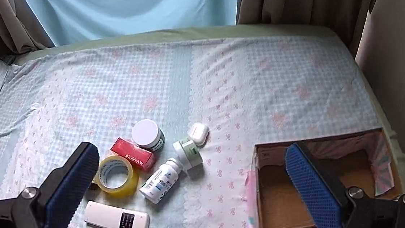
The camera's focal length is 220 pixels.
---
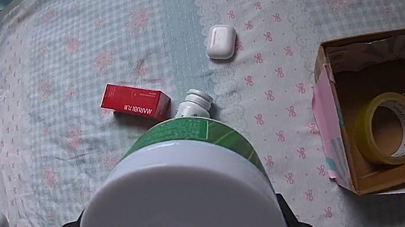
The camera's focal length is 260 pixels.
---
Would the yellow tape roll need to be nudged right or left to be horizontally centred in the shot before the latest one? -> right
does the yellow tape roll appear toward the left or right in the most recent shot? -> right
